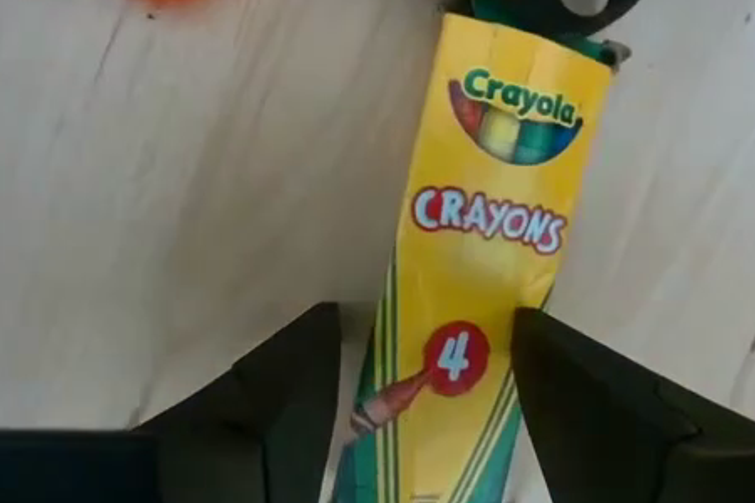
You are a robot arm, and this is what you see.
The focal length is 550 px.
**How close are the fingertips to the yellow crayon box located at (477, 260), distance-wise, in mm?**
20 millimeters

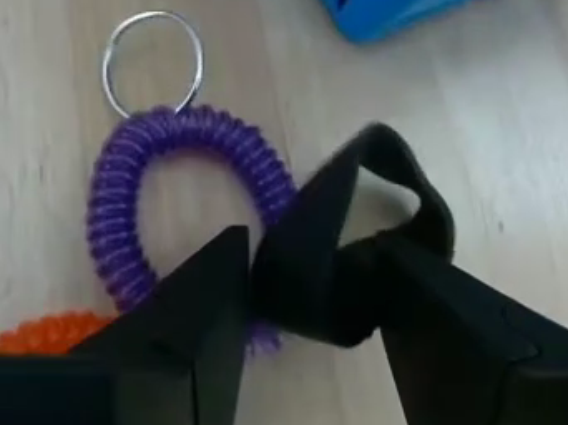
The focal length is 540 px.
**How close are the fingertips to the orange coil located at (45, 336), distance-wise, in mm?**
62 millimeters

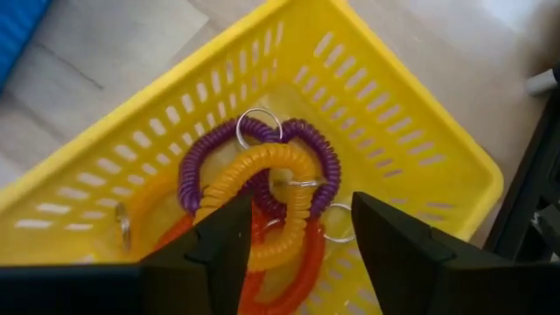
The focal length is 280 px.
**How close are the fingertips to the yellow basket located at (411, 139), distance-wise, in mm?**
58 millimeters

